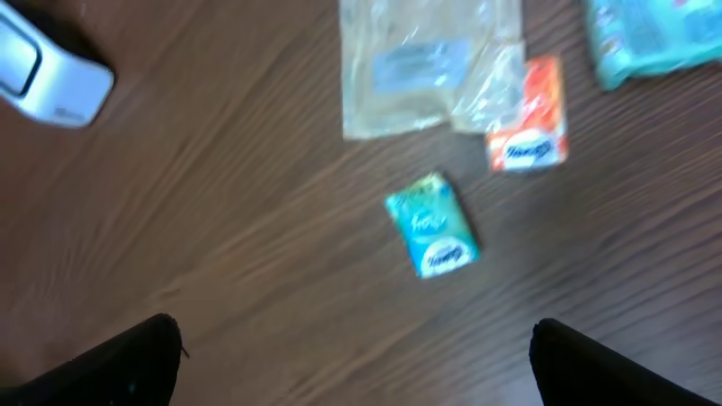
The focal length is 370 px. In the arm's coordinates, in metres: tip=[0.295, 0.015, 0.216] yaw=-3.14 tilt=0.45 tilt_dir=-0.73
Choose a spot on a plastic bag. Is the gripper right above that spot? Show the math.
Plastic bag: at (432, 73)
Where the gripper would land: (447, 216)
Offset right in the picture ≈ -0.015 m
Offset up in the picture ≈ 0.105 m
Picture right, in the arm's axes = (cos(yaw), sin(yaw)) = (cos(-3.14), sin(-3.14)) = (-1.000, -0.002)
Picture up, in the arm's axes = (-sin(yaw), cos(yaw)) = (0.002, -1.000)
Move = offset right × picture right + offset up × picture up = -0.015 × (-1.000, -0.002) + 0.105 × (0.002, -1.000) = (0.015, -0.105) m
Goal = tip + move = (0.295, 0.015) + (0.015, -0.105) = (0.310, -0.090) m
Distance to move = √(0.015² + (-0.105)²) = 0.106 m
Lined up (within 0.02 m)? 0.106 ≥ 0.02, so no
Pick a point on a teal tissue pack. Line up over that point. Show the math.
Teal tissue pack: at (424, 209)
Where the gripper would land: (447, 216)
Offset right in the picture ≈ -0.017 m
Offset up in the picture ≈ 0.005 m
Picture right, in the arm's axes = (cos(yaw), sin(yaw)) = (cos(-3.14), sin(-3.14)) = (-1.000, -0.002)
Picture up, in the arm's axes = (-sin(yaw), cos(yaw)) = (0.002, -1.000)
Move = offset right × picture right + offset up × picture up = -0.017 × (-1.000, -0.002) + 0.005 × (0.002, -1.000) = (0.017, -0.005) m
Goal = tip + move = (0.295, 0.015) + (0.017, -0.005) = (0.312, 0.010) m
Distance to move = √(0.017² + (-0.005)²) = 0.018 m
Lined up before the move (within 0.02 m)? 0.018 < 0.02, so yes
